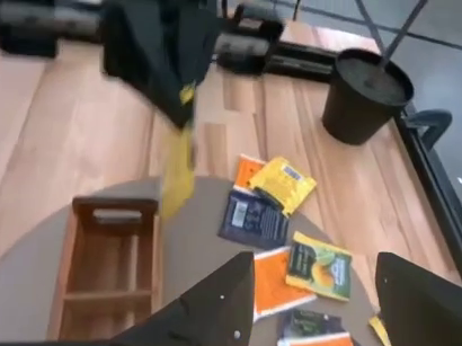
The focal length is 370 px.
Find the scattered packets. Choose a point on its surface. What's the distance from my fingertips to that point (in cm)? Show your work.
Where the fingertips would meet: at (320, 267), depth ≈ 10.9 cm
Scattered packets: at (300, 276), depth ≈ 38.9 cm
Forward = object depth − fingertip depth = 38.9 − 10.9 = 28.0 cm
Right of the fingertips ≈ 0.6 cm
Down from the fingertips ≈ 5.8 cm
Total distance = √(forward² + right² + down²) = √(28.0² + 0.6² + 5.8²) = 28.6 cm
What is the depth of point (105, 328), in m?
0.307
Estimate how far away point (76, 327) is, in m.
0.299
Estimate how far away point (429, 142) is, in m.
0.618
